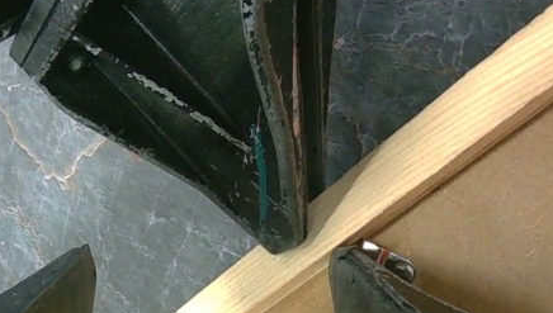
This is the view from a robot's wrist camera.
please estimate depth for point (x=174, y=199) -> 21.0cm.
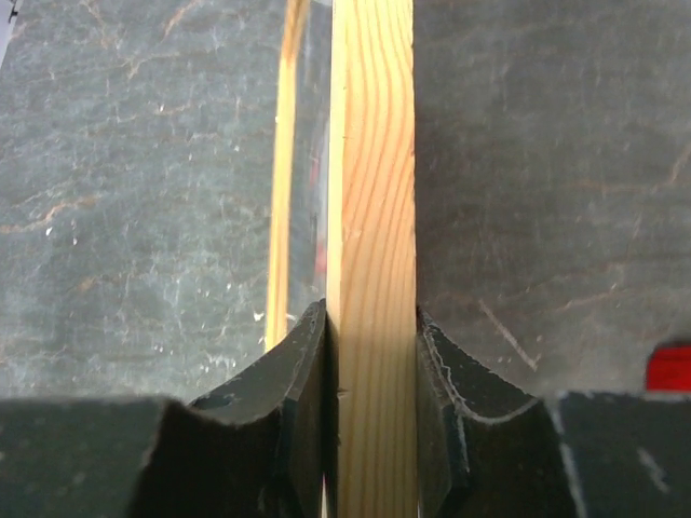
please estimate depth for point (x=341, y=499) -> 10.9cm.
